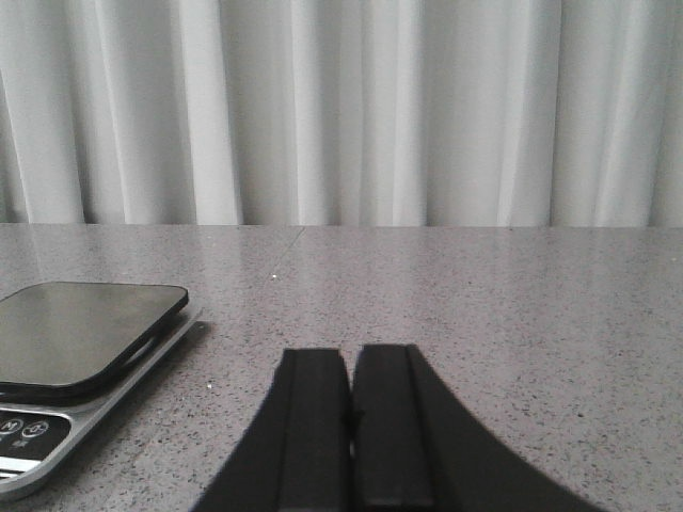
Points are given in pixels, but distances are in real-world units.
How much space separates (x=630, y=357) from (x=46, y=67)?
76.4cm

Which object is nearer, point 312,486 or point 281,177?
point 312,486

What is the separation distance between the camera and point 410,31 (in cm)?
65.4

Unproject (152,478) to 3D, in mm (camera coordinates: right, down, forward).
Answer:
(-92, 117, 263)

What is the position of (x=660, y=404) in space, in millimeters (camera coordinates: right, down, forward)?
(187, 94, 307)

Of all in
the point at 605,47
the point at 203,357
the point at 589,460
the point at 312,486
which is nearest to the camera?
the point at 312,486

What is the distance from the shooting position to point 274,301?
0.47m

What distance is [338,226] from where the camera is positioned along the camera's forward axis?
0.72m

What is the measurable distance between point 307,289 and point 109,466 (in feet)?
0.83

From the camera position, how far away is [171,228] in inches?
29.12

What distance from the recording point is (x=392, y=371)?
100mm

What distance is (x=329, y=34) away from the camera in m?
0.70

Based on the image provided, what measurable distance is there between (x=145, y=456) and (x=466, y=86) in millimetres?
581

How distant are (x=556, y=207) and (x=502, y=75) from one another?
189 millimetres

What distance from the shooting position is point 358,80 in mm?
711

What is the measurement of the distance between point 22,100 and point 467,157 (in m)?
0.61

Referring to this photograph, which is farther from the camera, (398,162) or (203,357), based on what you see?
(398,162)

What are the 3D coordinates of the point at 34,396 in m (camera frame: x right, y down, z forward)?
(-0.165, 0.083, 0.289)

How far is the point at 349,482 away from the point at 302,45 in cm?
68.2

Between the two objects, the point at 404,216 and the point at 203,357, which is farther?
the point at 404,216

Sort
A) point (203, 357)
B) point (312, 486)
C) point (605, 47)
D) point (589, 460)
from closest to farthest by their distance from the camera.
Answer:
point (312, 486), point (589, 460), point (203, 357), point (605, 47)

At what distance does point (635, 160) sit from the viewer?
0.66 m

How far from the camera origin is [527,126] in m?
0.66
